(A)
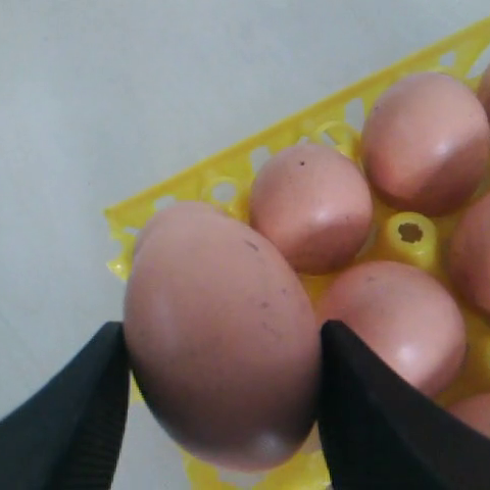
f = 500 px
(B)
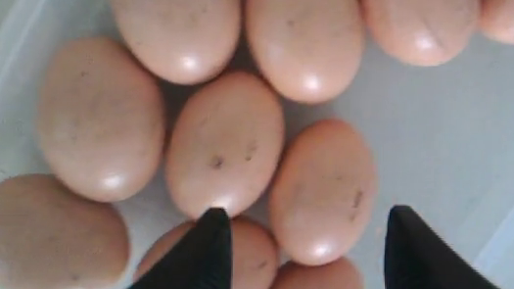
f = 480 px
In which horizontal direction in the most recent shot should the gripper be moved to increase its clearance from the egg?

right

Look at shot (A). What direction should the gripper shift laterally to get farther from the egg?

left

